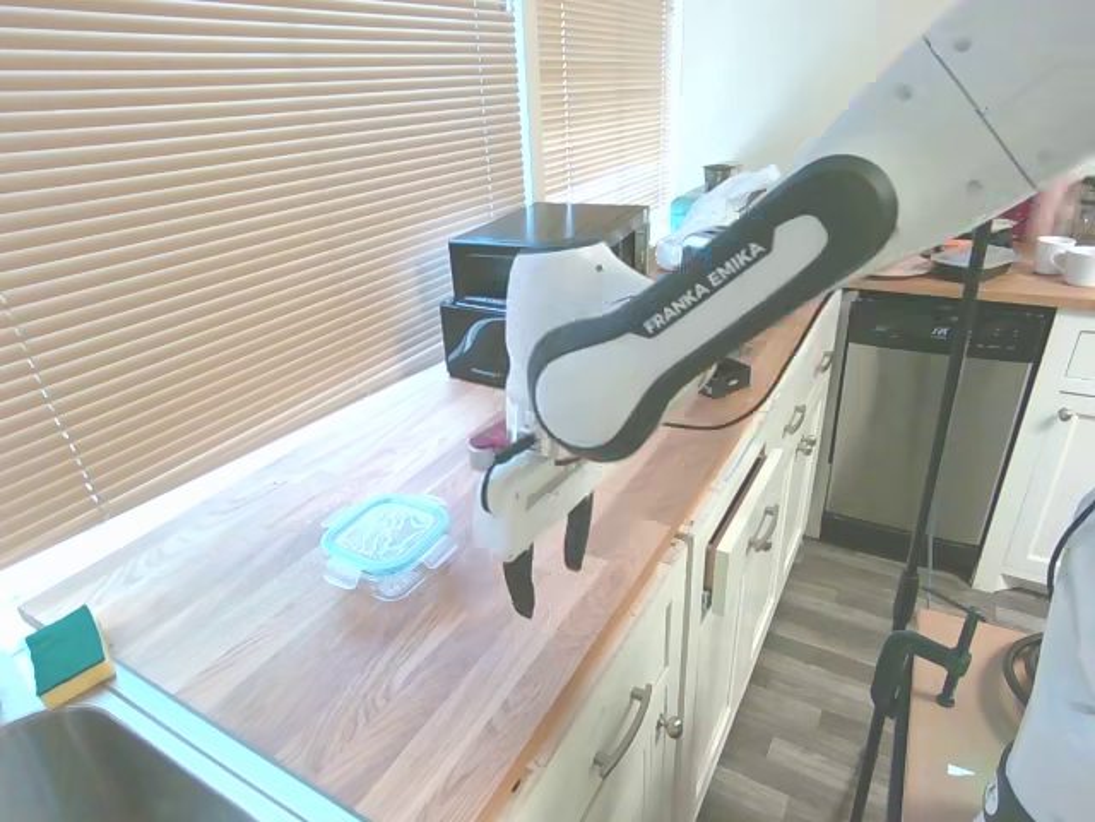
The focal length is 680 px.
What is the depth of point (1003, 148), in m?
0.342
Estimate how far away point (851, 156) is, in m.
0.360
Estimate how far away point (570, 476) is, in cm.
63.3
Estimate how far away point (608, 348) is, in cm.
42.6
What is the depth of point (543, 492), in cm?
59.9
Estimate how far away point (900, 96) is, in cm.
35.9
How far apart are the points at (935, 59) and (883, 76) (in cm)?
2.9
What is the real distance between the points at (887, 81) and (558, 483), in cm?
39.0
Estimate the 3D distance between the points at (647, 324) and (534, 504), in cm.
23.3
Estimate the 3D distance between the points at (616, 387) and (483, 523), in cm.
20.3
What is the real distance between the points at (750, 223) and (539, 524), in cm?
33.0
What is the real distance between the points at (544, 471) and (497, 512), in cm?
5.9
